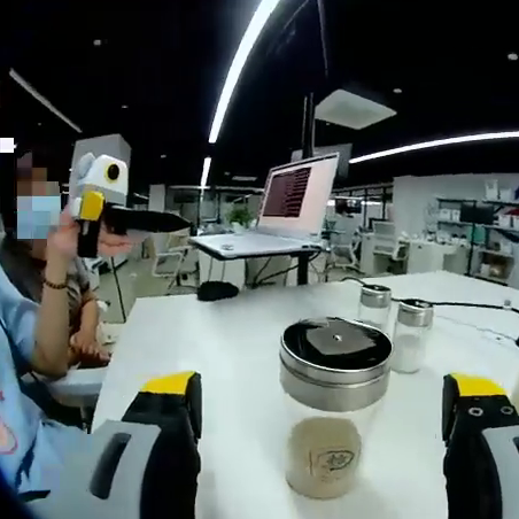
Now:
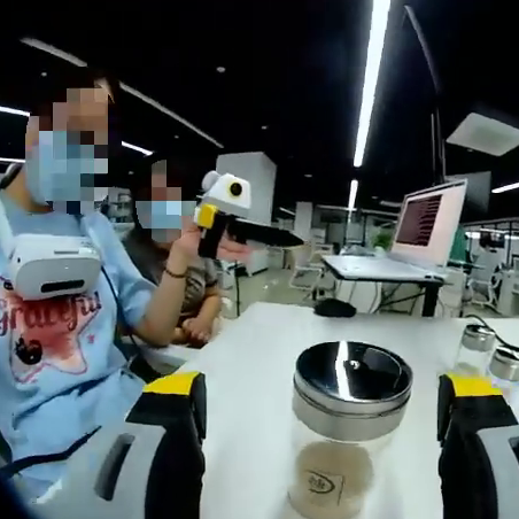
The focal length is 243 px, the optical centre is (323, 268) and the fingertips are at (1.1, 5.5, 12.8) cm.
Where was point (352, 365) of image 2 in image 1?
[336, 338]
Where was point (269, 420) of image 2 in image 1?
[225, 414]
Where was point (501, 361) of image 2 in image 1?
[408, 311]
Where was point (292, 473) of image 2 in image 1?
[286, 454]
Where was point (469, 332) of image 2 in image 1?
[366, 292]
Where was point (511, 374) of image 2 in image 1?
[421, 321]
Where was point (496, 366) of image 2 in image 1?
[404, 317]
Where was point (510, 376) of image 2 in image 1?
[420, 322]
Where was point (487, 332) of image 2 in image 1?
[383, 290]
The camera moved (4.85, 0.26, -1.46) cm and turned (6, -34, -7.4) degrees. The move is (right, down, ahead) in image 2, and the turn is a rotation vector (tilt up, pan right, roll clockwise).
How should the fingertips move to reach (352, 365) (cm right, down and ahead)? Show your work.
In image 1: (336, 338)
Lens distortion: small
Without the rotation = (336, 338) rotated by (-6, 34, 7.4) degrees = (495, 401)
Shift in x = 495 - 352 = 143 px
Pixels from centre = 495 - 323 = 172 px
Depth = (focal length × move right - pixels from centre × move ahead) / shift = (243 × 4.85 - 172 × (-1.46)) / 143 = (1178.55 - (-251.12)) / 143 = 1429.67 / 143 = 10.0 cm
Right of the camera ≈ 1.3 cm
Down from the camera ≈ 4.2 cm
Offset = (right, down, depth) - fingertips = (1.3, 4.2, 10.0) - (1.1, 5.5, 12.8) = (0.2, -1.3, -2.8) cm
Between the fingers? maybe
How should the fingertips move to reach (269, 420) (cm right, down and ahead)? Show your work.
In image 1: (225, 414)
Lens distortion: too large to triangulate
Depth by eye ≈ 20.0 cm
Right of the camera ≈ -5.3 cm
Down from the camera ≈ 15.0 cm
Offset = (right, down, depth) - fingertips = (-5.3, 15.0, 20.0) - (1.1, 5.5, 12.8) = (-6.4, 9.5, 7.2) cm
Between the fingers? no
